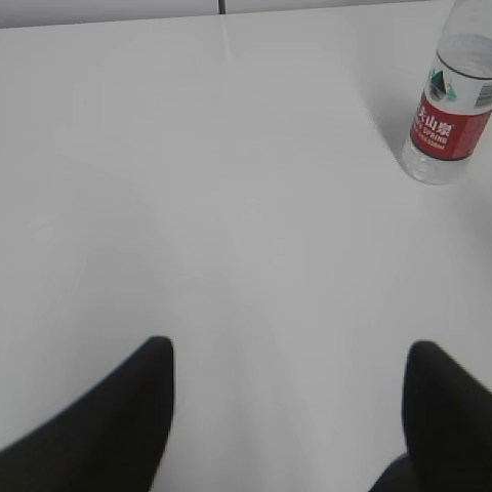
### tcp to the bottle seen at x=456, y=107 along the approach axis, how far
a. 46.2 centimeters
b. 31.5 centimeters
b. 31.5 centimeters

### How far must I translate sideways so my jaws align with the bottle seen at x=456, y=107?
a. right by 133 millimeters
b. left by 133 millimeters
a. right by 133 millimeters

